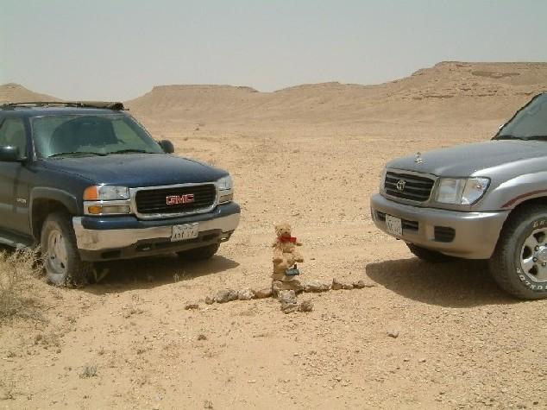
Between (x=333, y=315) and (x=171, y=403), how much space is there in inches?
68.6

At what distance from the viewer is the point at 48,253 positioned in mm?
6629

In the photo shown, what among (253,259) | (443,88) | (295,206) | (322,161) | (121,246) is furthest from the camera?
(443,88)

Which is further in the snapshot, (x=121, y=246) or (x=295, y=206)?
(x=295, y=206)

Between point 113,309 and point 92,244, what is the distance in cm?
64

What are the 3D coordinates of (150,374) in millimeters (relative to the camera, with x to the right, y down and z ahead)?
(-823, 1132, 4418)

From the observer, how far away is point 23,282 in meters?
6.08

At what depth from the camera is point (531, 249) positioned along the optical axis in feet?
17.9

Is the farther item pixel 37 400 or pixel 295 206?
pixel 295 206

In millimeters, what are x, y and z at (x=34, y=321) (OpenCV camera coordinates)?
(-1959, 953, 5402)

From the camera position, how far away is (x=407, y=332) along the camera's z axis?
16.2 ft

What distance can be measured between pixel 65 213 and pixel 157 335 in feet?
6.46

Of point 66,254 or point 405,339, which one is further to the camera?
point 66,254

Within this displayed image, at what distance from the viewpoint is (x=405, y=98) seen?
195 ft

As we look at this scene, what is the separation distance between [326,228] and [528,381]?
5353 mm

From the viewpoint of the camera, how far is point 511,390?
398cm

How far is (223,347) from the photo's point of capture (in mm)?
4840

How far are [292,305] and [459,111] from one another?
5088cm

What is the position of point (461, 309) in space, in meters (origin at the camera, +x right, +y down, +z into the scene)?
(1.52, 0.85, 5.36)

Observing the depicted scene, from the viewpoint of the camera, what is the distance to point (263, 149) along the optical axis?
18328mm

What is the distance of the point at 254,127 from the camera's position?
4334 centimetres

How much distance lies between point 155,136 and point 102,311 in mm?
22368

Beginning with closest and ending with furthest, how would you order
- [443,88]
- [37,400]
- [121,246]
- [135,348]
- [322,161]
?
[37,400]
[135,348]
[121,246]
[322,161]
[443,88]
